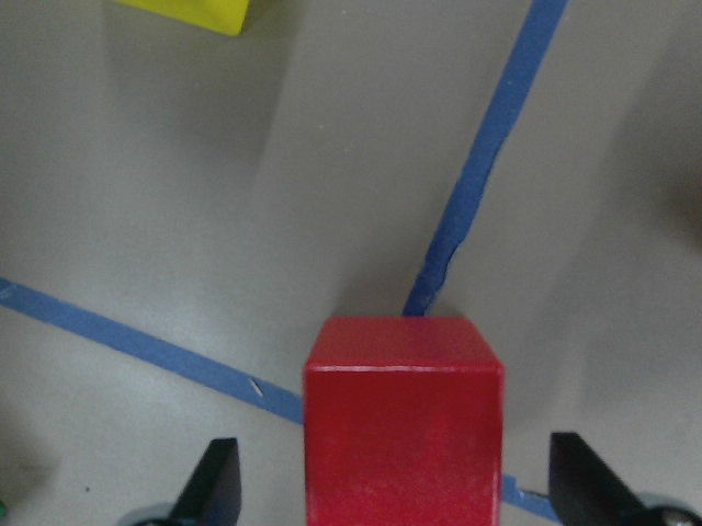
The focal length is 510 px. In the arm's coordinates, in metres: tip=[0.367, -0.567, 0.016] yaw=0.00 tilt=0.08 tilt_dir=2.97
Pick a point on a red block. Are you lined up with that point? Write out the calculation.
Red block: at (403, 426)
Spot straight below the gripper: (392, 449)
Offset right in the image ~ 0.003 m
Offset up in the image ~ 0.022 m
Image right, in the arm's axes = (cos(yaw), sin(yaw)) = (cos(0.00), sin(0.00)) = (1.000, 0.000)
Image up, in the arm's axes = (-sin(yaw), cos(yaw)) = (0.000, 1.000)
Move = offset right * image right + offset up * image up = 0.003 * (1.000, 0.000) + 0.022 * (0.000, 1.000) = (0.003, 0.022) m
Target = tip + move = (0.367, -0.567) + (0.003, 0.022) = (0.370, -0.545) m
Distance to move = sqrt(0.003**2 + 0.022**2) = 0.022 m
Lined up (within 0.02 m)? 0.022 >= 0.02, so no
